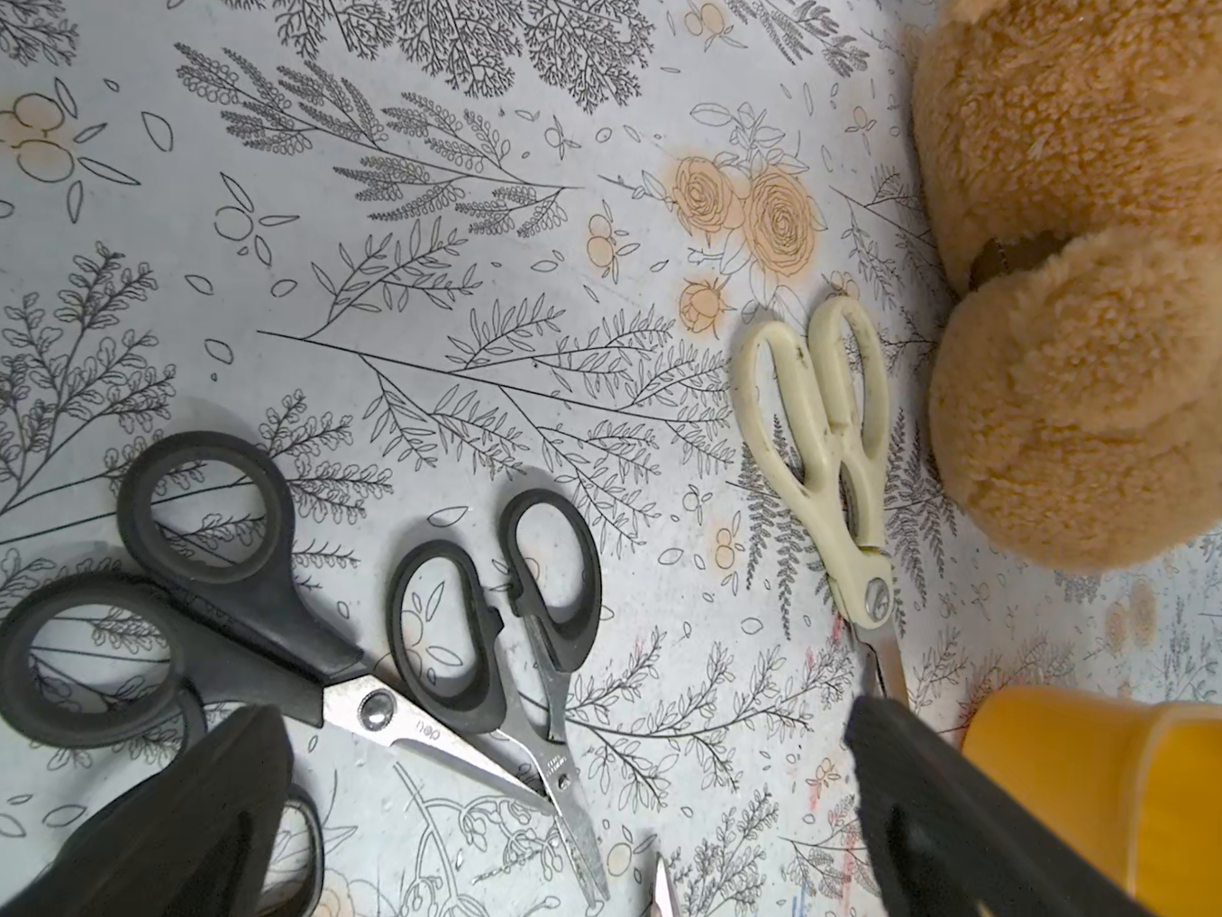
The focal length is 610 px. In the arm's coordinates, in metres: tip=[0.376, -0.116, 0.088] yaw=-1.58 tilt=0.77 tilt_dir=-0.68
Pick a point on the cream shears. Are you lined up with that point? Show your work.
Cream shears: pixel (826, 435)
Spot straight below the gripper: (412, 619)
Offset right in the image ≈ 0.158 m
Offset up in the image ≈ 0.044 m
Image right, in the arm's axes = (cos(yaw), sin(yaw)) = (cos(-1.58), sin(-1.58)) = (-0.009, -1.000)
Image up, in the arm's axes = (-sin(yaw), cos(yaw)) = (1.000, -0.009)
Move = offset right × image right + offset up × image up = 0.158 × (-0.009, -1.000) + 0.044 × (1.000, -0.009) = (0.043, -0.158) m
New position = tip + move = (0.376, -0.116) + (0.043, -0.158) = (0.419, -0.274) m
Distance to move = √(0.043² + (-0.158)²) = 0.164 m
Lined up (within 0.02 m)? 0.164 ≥ 0.02, so no
